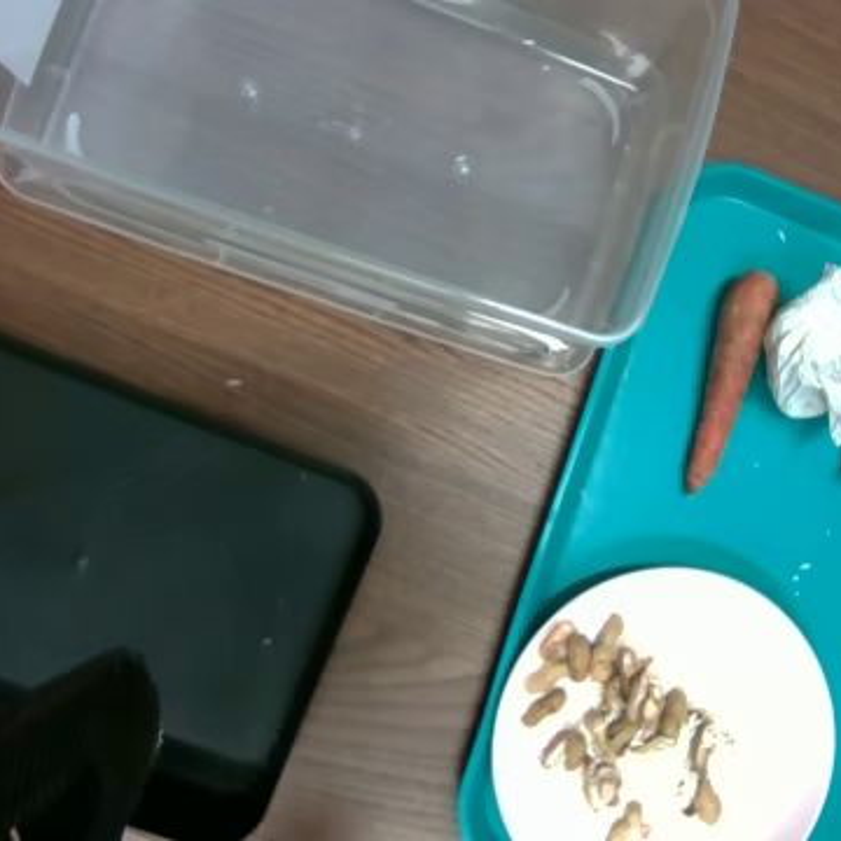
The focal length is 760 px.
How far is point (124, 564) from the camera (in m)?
0.38
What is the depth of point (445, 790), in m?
0.40
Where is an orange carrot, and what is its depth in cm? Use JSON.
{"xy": [755, 290], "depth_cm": 40.9}
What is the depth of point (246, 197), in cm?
39.7
